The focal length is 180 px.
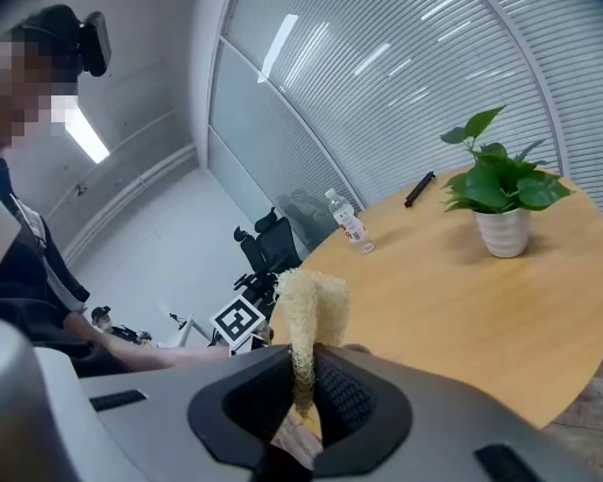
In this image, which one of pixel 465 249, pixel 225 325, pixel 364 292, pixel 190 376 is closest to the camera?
pixel 190 376

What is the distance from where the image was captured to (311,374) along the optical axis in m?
0.08

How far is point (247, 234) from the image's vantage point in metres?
2.29

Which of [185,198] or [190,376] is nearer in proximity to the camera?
[190,376]

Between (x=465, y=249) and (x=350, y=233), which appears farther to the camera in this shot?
(x=350, y=233)

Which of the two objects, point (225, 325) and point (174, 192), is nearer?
point (225, 325)

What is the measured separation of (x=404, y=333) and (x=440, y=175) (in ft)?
2.49

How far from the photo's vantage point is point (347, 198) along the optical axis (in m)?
1.27

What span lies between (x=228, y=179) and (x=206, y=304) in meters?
1.94

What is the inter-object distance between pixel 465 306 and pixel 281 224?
1.53m

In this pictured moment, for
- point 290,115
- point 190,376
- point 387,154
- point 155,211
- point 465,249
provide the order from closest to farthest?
point 190,376 < point 465,249 < point 387,154 < point 290,115 < point 155,211

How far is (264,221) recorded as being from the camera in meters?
1.71

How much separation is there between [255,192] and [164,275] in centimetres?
193.3

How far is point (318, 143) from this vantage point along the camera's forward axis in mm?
1110

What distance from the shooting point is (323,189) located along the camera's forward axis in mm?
1393

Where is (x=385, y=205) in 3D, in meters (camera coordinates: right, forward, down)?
(0.405, 0.796, -0.177)

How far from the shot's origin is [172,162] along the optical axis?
2534 millimetres

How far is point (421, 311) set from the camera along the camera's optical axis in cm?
25.2

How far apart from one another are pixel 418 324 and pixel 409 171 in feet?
2.79

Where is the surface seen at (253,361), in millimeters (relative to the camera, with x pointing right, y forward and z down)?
(-24, 73, 58)

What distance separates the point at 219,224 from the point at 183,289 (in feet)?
3.90

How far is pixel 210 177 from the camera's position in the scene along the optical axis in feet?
9.45

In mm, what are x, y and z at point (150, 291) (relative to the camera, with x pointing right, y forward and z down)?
(-2384, 2221, 738)
